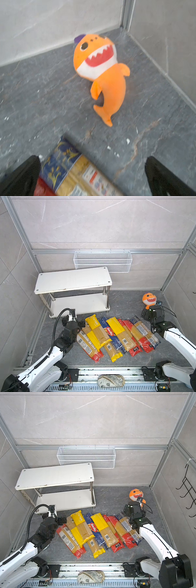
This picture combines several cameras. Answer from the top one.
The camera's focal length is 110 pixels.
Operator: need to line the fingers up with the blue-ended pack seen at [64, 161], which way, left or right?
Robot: left
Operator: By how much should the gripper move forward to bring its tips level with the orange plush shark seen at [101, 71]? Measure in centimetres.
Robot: 20.4 centimeters
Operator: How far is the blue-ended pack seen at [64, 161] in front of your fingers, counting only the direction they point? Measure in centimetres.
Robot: 8.2 centimeters
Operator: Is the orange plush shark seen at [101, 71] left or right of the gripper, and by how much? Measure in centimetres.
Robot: right by 2.6 centimeters
